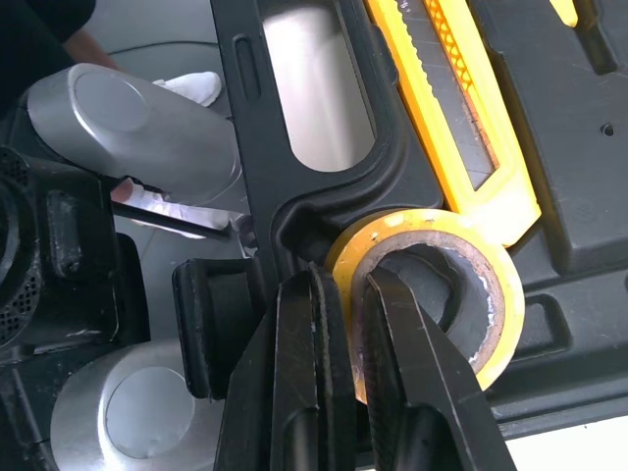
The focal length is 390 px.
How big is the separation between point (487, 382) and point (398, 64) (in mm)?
96

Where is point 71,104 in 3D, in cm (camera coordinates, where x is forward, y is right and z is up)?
(27.3, -17.6, 9.4)

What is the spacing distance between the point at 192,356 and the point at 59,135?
272 millimetres

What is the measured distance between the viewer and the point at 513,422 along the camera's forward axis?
0.098 m

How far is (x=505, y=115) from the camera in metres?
0.113

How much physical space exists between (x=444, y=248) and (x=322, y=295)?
1.54 inches

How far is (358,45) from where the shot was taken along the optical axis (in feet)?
0.406

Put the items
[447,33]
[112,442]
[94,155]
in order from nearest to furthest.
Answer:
[447,33] → [112,442] → [94,155]

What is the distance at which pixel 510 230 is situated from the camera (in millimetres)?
108

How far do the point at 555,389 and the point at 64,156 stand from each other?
333 mm

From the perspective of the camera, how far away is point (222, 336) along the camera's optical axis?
0.305 ft

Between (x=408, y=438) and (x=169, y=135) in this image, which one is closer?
(x=408, y=438)

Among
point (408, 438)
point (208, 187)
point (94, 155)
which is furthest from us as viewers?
point (208, 187)

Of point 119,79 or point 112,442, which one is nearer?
point 112,442

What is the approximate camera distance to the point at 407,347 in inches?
2.58

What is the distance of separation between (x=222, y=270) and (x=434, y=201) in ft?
0.204

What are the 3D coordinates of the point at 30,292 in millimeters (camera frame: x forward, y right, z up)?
(180, -135, -27)

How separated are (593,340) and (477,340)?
3.4 cm

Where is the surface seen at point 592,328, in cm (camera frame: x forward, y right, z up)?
(10.1, 7.4, -2.5)

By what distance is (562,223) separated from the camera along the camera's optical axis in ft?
0.336

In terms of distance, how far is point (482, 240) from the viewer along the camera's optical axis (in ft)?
0.324

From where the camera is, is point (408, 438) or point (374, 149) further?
point (374, 149)

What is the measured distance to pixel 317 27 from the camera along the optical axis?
0.139 metres
